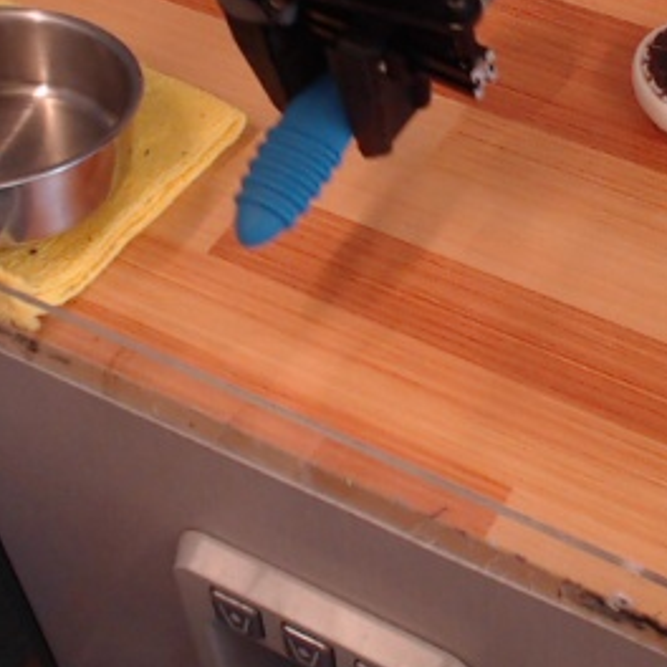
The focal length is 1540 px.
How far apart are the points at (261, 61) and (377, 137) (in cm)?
3.9
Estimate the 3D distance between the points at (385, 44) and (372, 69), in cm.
0.8
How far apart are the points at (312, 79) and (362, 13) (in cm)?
5.7
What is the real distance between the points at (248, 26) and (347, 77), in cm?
3.3
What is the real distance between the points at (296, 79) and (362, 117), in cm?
3.0
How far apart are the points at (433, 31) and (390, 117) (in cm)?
3.1
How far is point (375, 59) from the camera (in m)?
0.392
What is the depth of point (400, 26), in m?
0.396
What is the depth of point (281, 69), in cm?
43.1
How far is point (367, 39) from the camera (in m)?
0.393
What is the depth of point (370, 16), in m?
0.393
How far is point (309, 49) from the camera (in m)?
0.440
